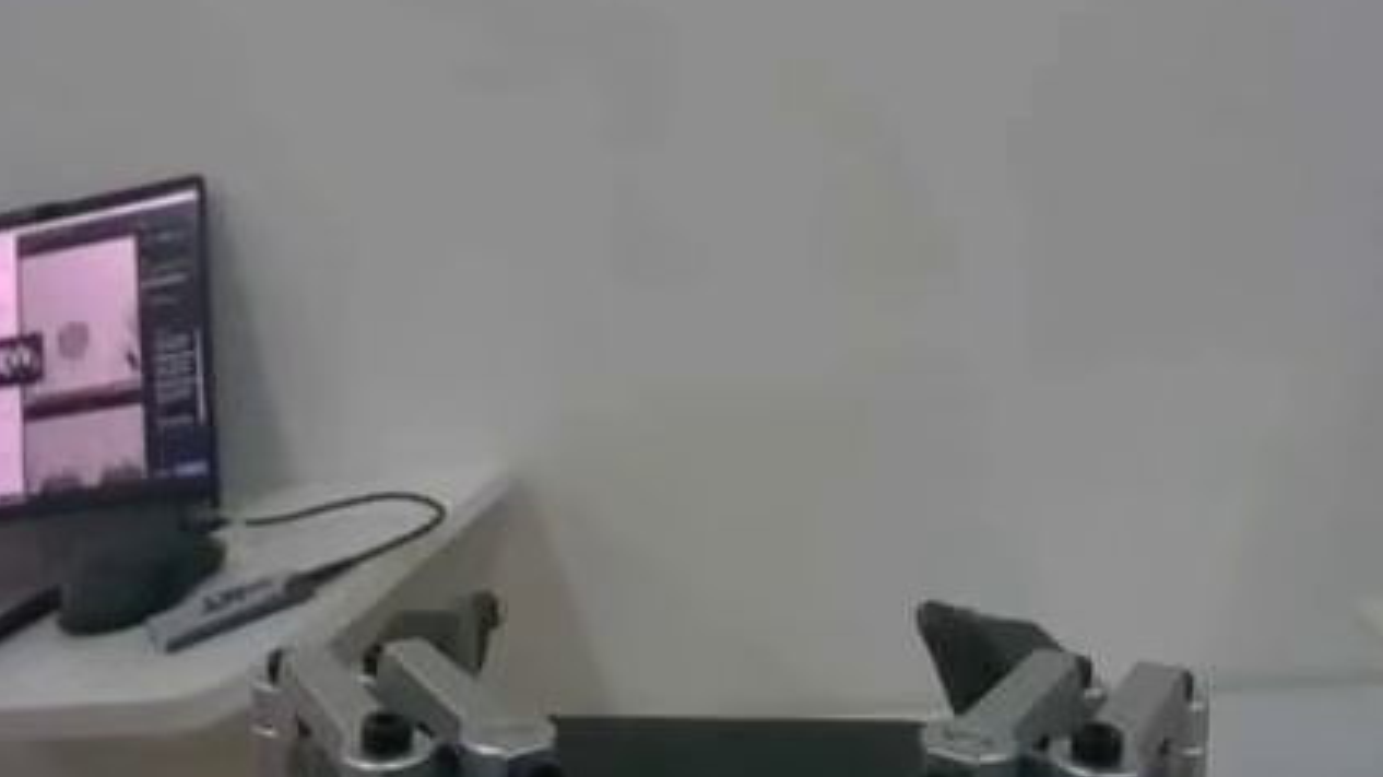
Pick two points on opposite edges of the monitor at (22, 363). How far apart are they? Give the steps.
True span ≈ 23.9 cm
Endpoints: (8, 217), (37, 507)
Span in the image = √((37 - 8)² + (507 - 217)²) = 291 px
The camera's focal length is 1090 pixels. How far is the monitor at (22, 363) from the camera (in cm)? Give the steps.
Distance = focal length × true span / span in the image = 1090 × 23.9 / 291 = 89.5 cm
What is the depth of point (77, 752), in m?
0.946
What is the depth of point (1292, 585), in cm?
67.6
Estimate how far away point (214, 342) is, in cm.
86.1
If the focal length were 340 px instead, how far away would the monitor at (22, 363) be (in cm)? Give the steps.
Distance = focal length × true span / span in the image = 340 × 23.9 / 291 = 27.9 cm
